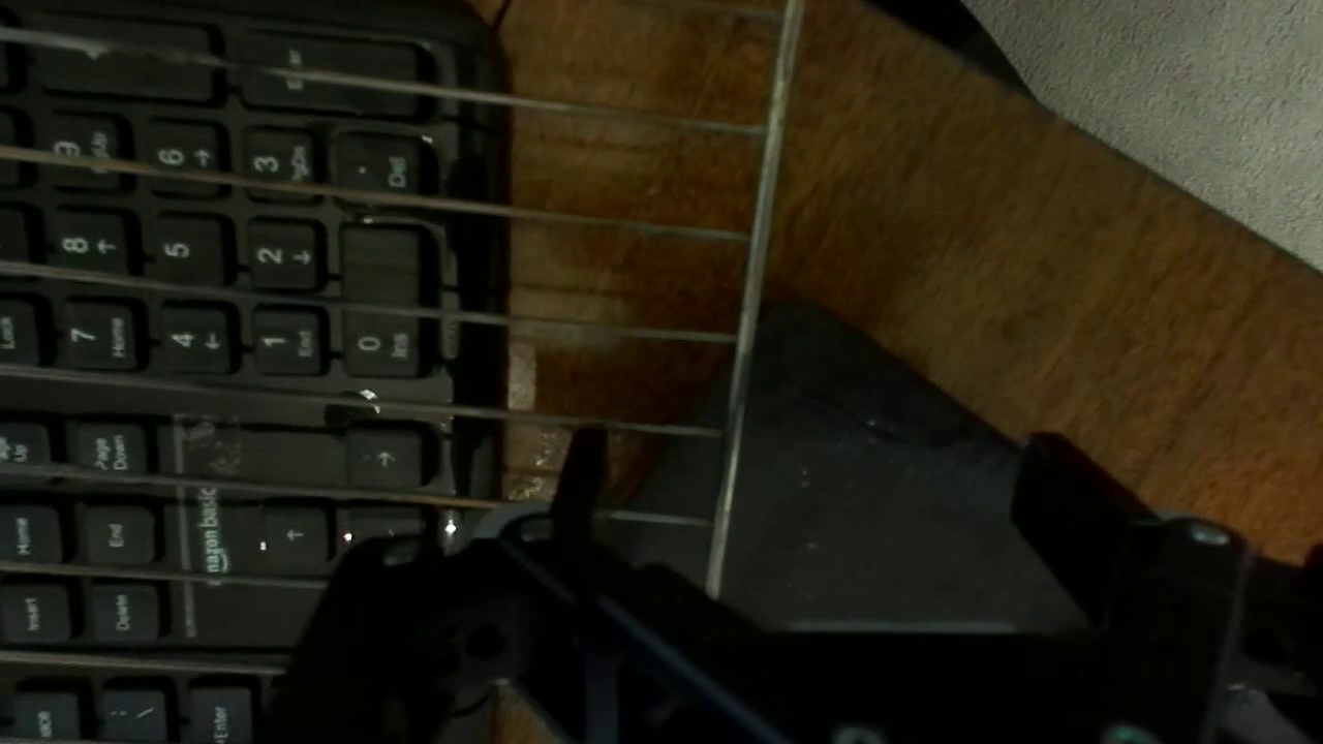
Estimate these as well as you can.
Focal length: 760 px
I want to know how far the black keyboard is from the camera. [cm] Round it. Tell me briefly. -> The camera sees the black keyboard at a depth of 17 cm.
